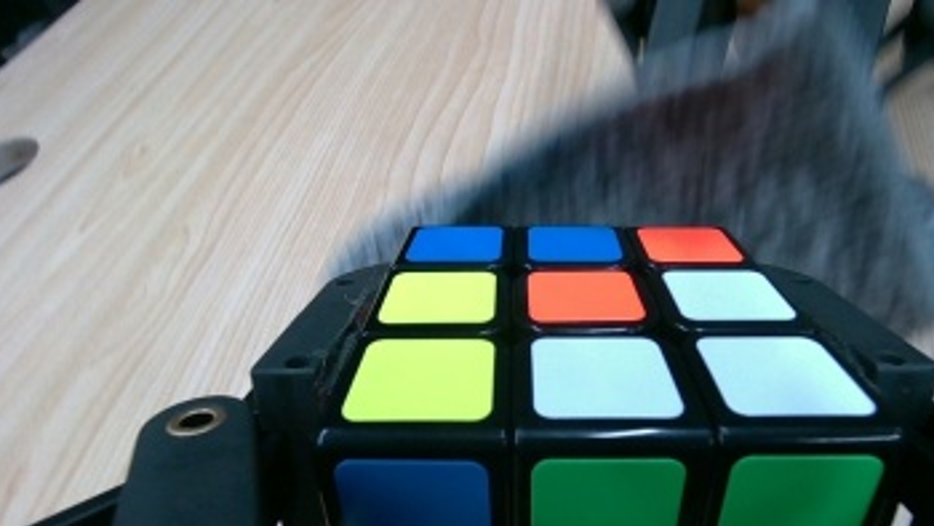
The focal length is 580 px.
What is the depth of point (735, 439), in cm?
6.3
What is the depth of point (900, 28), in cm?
11.6
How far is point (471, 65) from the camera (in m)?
0.32
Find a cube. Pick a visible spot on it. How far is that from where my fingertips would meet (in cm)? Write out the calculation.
Where the fingertips would meet: at (580, 331), depth ≈ 11.2 cm
Cube: at (591, 388), depth ≈ 6.8 cm
Ahead = object depth - fingertip depth = 6.8 - 11.2 = -4.4 cm
Right of the fingertips ≈ -0.3 cm
Down from the fingertips ≈ 0.6 cm
Distance = √(ahead² + right² + down²) = √((-4.4)² + (-0.3)² + 0.6²) = 4.5 cm
